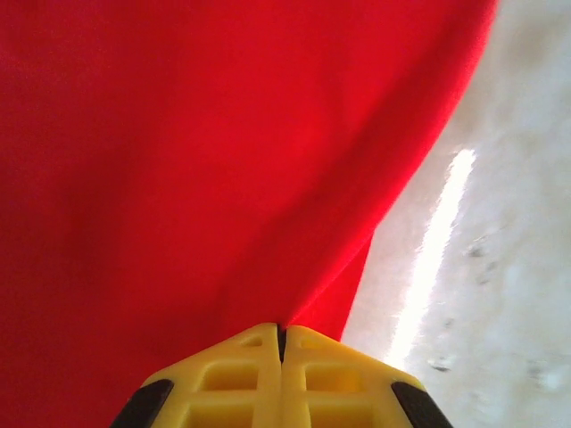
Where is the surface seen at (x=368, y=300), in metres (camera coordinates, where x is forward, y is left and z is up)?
(0.135, -0.034, -0.032)

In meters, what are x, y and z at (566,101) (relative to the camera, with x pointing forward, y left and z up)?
(0.139, -0.115, 0.046)

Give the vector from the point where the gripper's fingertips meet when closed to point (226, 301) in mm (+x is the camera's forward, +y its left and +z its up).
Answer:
(35, 20, 3)

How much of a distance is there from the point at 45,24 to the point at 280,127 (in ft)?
0.295

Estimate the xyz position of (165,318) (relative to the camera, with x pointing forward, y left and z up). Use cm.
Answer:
(12.9, 4.2, -3.8)

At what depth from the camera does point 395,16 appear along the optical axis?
0.434ft

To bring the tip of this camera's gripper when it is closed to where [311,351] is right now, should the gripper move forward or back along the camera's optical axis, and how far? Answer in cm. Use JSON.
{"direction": "back", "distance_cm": 1.8}

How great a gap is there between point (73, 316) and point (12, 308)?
0.021 m

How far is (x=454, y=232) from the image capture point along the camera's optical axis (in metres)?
0.136

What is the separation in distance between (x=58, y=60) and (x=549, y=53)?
0.614ft

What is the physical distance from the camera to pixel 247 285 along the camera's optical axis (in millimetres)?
128

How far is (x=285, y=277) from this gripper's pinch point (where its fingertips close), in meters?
0.035

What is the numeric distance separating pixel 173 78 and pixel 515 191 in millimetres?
138

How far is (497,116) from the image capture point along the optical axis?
0.138m

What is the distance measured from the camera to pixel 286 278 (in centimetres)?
12.6

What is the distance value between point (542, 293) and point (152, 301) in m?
0.151

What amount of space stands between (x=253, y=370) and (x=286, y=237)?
0.210ft

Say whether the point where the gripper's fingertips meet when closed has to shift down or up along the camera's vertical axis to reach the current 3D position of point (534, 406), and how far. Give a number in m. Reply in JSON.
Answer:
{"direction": "down", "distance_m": 0.040}

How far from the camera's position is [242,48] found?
0.419 feet

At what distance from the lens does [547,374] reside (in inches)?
5.39

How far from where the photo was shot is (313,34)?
12.9cm

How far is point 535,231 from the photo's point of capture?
138mm
